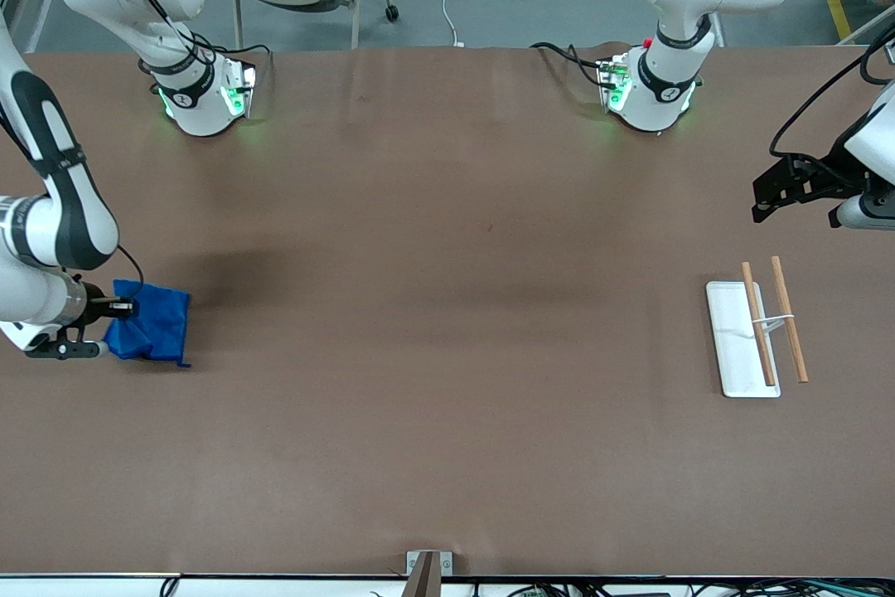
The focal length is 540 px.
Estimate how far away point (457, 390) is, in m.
1.08
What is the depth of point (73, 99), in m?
1.36
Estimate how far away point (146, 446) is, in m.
1.05
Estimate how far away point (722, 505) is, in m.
0.99
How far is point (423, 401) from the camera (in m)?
1.07
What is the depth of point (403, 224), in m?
1.21
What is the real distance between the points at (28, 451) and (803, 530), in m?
1.46
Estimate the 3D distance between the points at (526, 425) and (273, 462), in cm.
49.3
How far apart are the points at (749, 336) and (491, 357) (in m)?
0.53
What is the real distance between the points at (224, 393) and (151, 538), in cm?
28.5
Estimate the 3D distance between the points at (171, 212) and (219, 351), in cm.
36.5
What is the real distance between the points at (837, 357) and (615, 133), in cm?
66.6
